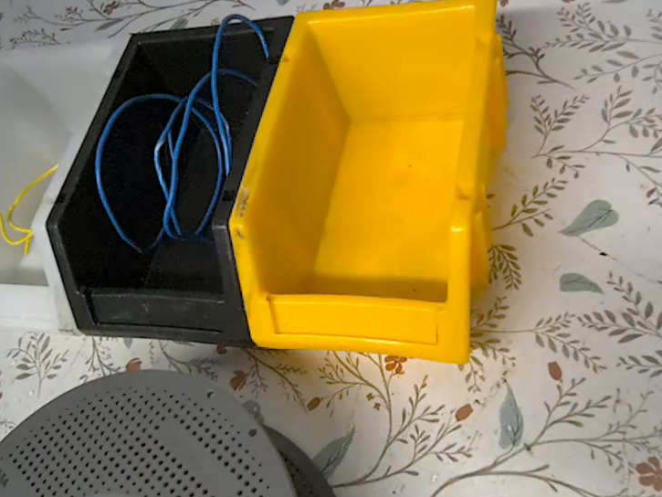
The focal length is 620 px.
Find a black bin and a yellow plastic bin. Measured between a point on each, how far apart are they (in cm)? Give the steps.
Black bin: at (163, 294), depth ≈ 34.7 cm
Yellow plastic bin: at (359, 229), depth ≈ 38.0 cm
Difference across the image ≈ 11.5 cm
Depth difference = 38.0 - 34.7 = 3.3 cm
Total distance = sqrt(difference across the image^2 + depth difference^2) = sqrt(11.5^2 + 3.3^2) = 12.0 cm
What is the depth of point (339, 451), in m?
0.327
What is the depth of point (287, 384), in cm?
35.3
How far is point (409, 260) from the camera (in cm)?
36.1
